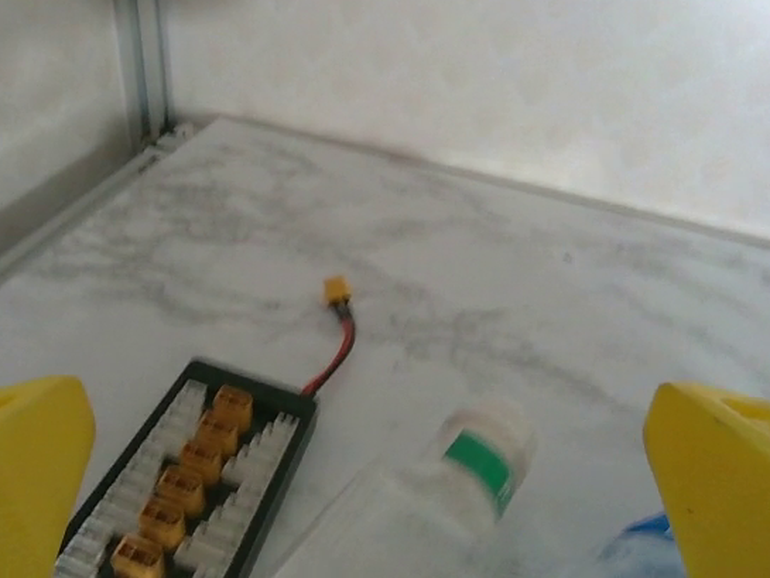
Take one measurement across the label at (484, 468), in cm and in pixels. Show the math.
Actual size ≈ 3.2 cm
Edge pixels: (456, 436), (511, 499)
Size in the image = √((511 − 456)² + (499 − 436)²) = 84 px
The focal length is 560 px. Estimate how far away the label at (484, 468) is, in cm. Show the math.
Depth = focal length × actual size ÷ size in the image = 560 × 3.2 ÷ 84 = 21.3 cm
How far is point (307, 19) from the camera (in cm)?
46.8
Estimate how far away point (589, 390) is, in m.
0.309
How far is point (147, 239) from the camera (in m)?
0.373
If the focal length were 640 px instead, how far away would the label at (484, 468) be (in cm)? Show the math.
Depth = focal length × actual size ÷ size in the image = 640 × 3.2 ÷ 84 = 24.4 cm
